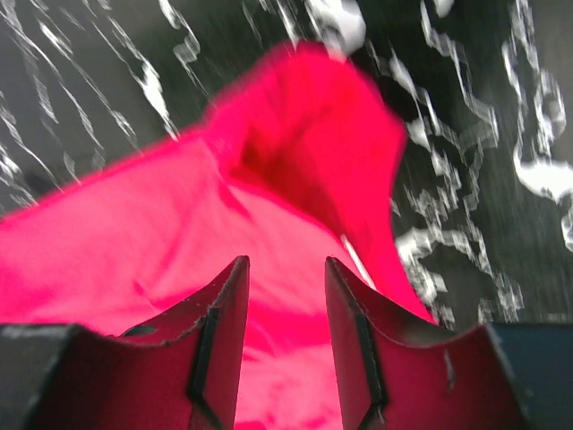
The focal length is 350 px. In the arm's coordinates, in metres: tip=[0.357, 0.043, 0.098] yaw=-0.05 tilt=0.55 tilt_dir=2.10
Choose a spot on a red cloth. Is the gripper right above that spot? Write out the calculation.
Red cloth: pixel (303, 138)
Going straight down, the gripper lands at: (328, 200)
Gap right in the image: about -0.014 m
Gap up in the image: about 0.039 m
Image right, in the arm's axes = (cos(yaw), sin(yaw)) = (cos(-0.05), sin(-0.05)) = (0.999, -0.050)
Image up, in the arm's axes = (-sin(yaw), cos(yaw)) = (0.050, 0.999)
Move = gap right * image right + gap up * image up = -0.014 * (0.999, -0.050) + 0.039 * (0.050, 0.999) = (-0.012, 0.040) m
New position = tip + move = (0.357, 0.043) + (-0.012, 0.040) = (0.345, 0.083) m
Length of the move = sqrt((-0.012)^2 + 0.040^2) = 0.042 m
Lined up (within 0.02 m)? 0.042 >= 0.02, so no
